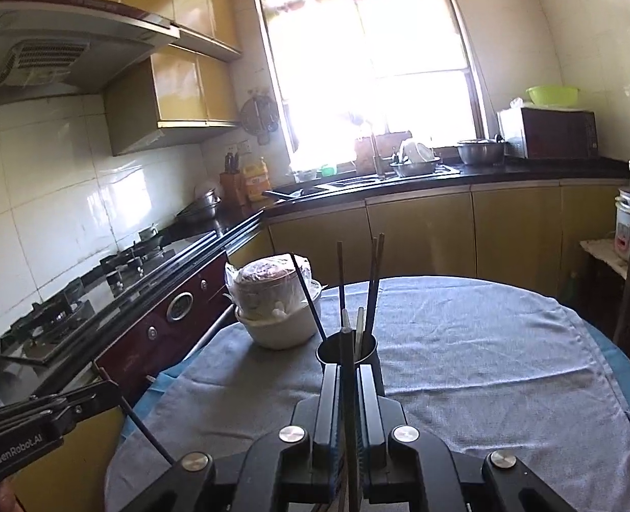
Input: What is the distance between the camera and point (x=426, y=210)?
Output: 117.0cm
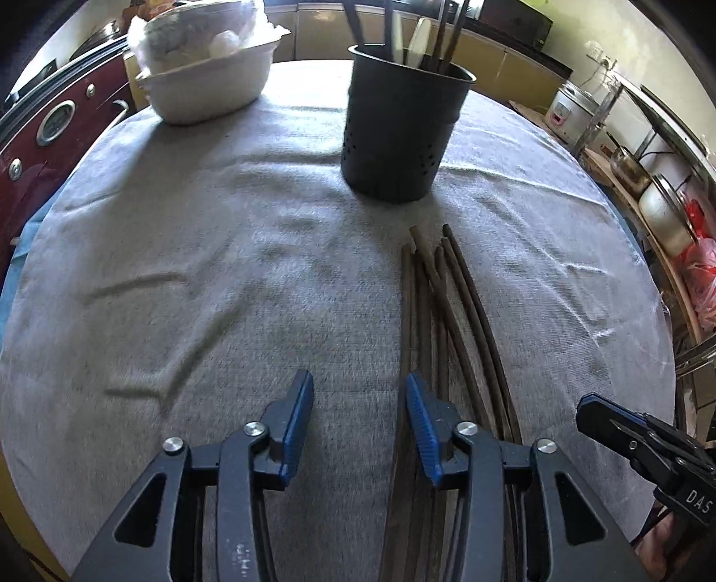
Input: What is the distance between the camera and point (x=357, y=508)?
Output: 10.4cm
